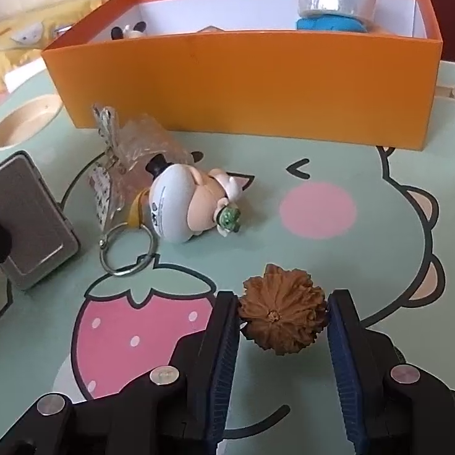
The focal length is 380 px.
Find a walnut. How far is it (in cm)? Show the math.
Pixel: (283, 309)
Edges: (274, 350), (291, 270)
Size in pixels = sqrt((291 - 274)**2 + (350 - 270)**2) = 82 px
Real size ~ 2.4 cm
Distance from the camera = focal length * real size / size in pixels = 380 * 2.4 / 82 = 11.1 cm
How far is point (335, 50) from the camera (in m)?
0.164
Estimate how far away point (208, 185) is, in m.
0.156
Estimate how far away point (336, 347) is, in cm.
9.3
